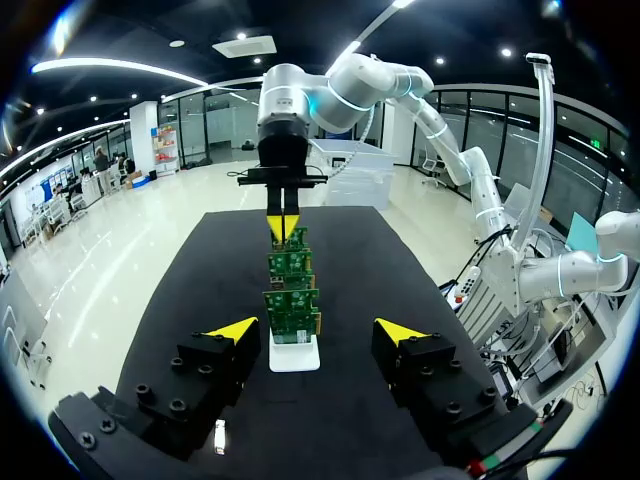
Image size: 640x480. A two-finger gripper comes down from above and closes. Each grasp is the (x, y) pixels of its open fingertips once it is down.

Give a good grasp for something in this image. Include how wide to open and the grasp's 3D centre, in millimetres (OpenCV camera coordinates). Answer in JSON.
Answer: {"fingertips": [[256, 311], [327, 305]], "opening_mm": 89, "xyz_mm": [-37, 80, 250]}

